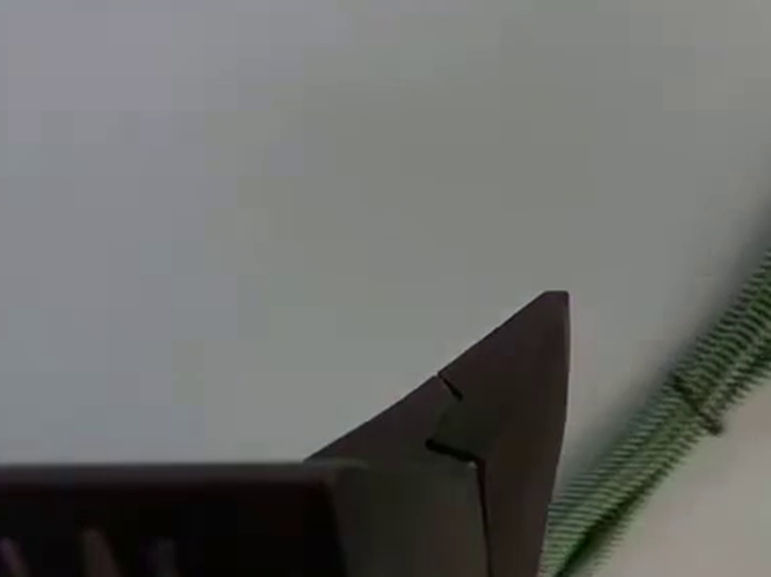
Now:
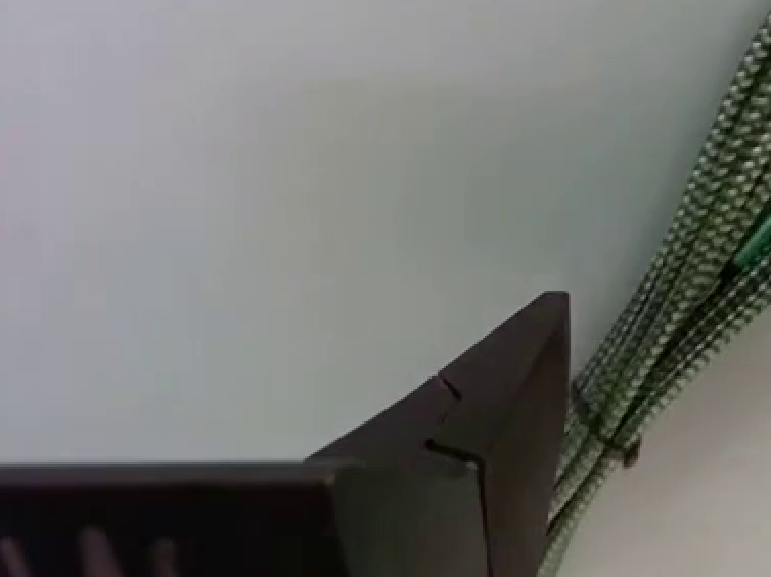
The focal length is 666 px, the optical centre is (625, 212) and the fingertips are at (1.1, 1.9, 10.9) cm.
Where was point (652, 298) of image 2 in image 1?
[750, 312]
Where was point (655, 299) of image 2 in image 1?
[752, 313]
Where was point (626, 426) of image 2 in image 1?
[720, 405]
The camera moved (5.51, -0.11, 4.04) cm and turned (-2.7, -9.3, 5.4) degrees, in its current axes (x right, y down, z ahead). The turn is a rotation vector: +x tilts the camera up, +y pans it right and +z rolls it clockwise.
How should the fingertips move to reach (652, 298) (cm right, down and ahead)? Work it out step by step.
Same point in image 1: (750, 312)
Lens distortion: small
Without the rotation = (750, 312) rotated by (2.7, 9.3, -5.4) degrees = (873, 266)
Shift in x = 873 − 652 = 221 px
Pixels from centre = 873 − 625 = 248 px
Depth = (focal length × move right − pixels from centre × move ahead) ÷ shift = (666 × 5.51 − 248 × 4.04) ÷ 221 = (3669.66 − 1001.92) ÷ 221 = 2667.74 ÷ 221 = 12.1 cm
Right of the camera = (x − centre x) × depth ÷ focal length = (652 − 625) × 12.1 ÷ 666 = 0.5 cm
Down from the camera = (y − centre y) × depth ÷ focal length = (298 − 212) × 12.1 ÷ 666 = 1.6 cm
From the fingertips = (right, down, depth) − fingertips = (0.5, 1.6, 12.1) − (1.1, 1.9, 10.9) = (-0.6, -0.3, 1.2) cm
Would closing now pinch that exact spot? maybe
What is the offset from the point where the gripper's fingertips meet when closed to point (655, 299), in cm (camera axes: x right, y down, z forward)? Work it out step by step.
Same point in image 1: (752, 313)
Lens distortion: small
Without the rotation = (752, 313) rotated by (2.7, 9.3, -5.4) degrees = (875, 267)
Shift in x = 875 − 655 = 220 px
Pixels from centre = 875 − 625 = 250 px
Depth = (focal length × move right − pixels from centre × move ahead) ÷ shift = (666 × 5.51 − 250 × 4.04) ÷ 220 = (3669.66 − 1010) ÷ 220 = 2659.66 ÷ 220 = 12.1 cm
Right of the camera = (x − centre x) × depth ÷ focal length = (655 − 625) × 12.1 ÷ 666 = 0.5 cm
Down from the camera = (y − centre y) × depth ÷ focal length = (299 − 212) × 12.1 ÷ 666 = 1.6 cm
From the fingertips = (right, down, depth) − fingertips = (0.5, 1.6, 12.1) − (1.1, 1.9, 10.9) = (-0.6, -0.3, 1.2) cm
Would closing now pinch that exact spot? maybe
